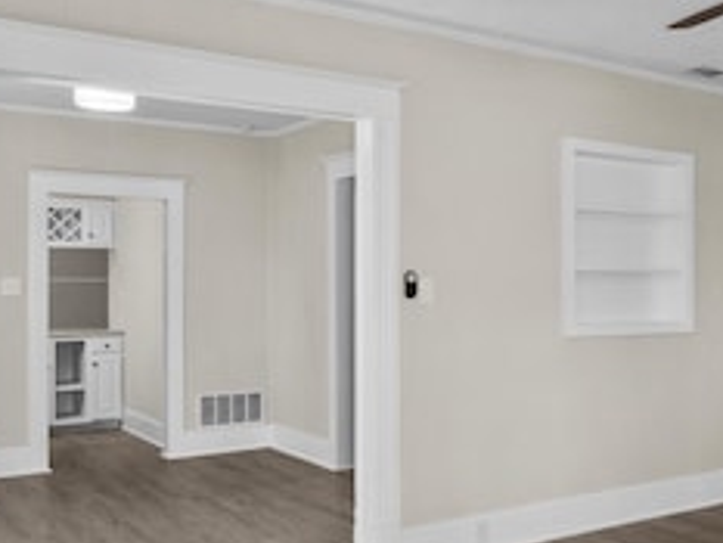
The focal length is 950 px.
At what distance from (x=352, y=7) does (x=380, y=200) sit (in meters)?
0.88

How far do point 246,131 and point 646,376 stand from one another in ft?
13.2

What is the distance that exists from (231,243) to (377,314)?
3.58m

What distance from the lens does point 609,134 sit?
5.24m

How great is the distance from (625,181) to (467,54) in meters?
1.42

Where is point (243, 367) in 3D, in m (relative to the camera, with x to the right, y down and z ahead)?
(-0.88, 0.77, 7.92)

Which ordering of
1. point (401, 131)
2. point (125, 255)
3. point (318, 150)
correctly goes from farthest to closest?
point (125, 255) > point (318, 150) > point (401, 131)

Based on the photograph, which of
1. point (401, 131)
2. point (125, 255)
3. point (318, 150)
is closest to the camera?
point (401, 131)

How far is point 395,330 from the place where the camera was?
454 cm

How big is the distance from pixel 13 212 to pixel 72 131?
2.36ft

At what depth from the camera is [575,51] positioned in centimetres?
501

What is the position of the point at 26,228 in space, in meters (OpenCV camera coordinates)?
(-2.28, -0.30, 7.31)

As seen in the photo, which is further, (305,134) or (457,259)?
(305,134)

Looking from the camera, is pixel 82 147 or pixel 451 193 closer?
pixel 451 193

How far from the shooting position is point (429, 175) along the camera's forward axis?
4.67 metres

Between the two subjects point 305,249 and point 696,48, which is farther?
point 305,249

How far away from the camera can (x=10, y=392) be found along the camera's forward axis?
7.24 metres

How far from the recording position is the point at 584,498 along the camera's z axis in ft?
16.6

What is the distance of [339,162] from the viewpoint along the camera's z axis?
696 cm

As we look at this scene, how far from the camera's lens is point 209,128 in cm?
783

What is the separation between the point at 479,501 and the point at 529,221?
1474mm

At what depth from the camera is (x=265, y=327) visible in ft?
26.3

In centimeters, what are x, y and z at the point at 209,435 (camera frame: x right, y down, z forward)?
(-112, 129, 776)
